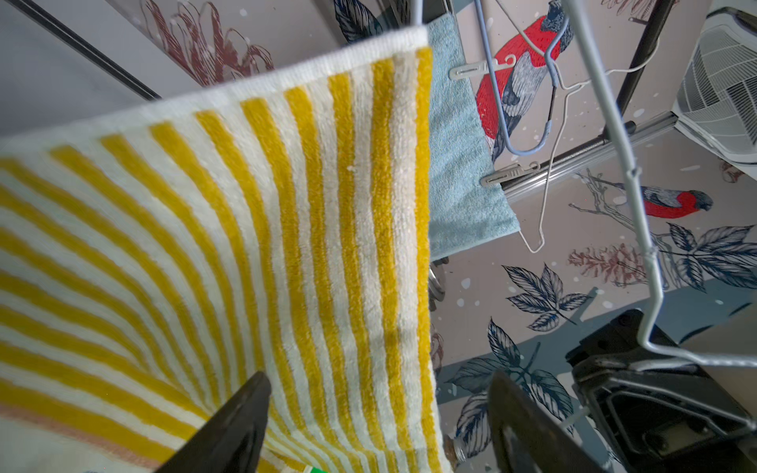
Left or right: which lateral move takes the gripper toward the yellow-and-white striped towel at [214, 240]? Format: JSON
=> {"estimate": "left"}
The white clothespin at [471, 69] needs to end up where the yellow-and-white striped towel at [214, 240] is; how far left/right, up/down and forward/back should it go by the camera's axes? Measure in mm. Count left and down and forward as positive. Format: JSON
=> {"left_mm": 192, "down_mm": 198, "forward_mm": -228}
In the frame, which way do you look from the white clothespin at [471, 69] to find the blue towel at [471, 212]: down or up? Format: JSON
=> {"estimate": "down"}
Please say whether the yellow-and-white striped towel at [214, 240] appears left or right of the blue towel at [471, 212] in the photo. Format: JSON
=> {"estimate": "left"}
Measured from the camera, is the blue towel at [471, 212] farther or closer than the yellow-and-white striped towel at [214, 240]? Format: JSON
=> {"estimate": "farther"}
